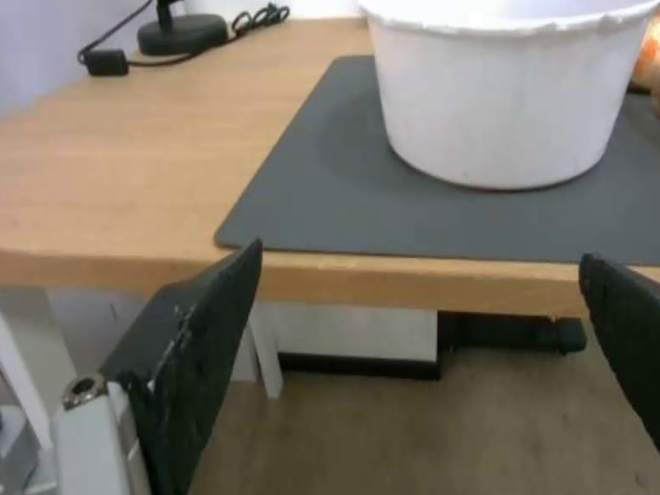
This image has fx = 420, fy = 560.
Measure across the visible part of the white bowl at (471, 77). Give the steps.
Physical size ≈ 18.0 cm
Opposite edges: (378, 77), (628, 77)
Apparent size = 628 − 378 = 250 px
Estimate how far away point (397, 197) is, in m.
0.316
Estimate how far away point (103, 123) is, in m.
0.467
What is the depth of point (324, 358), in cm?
125.4
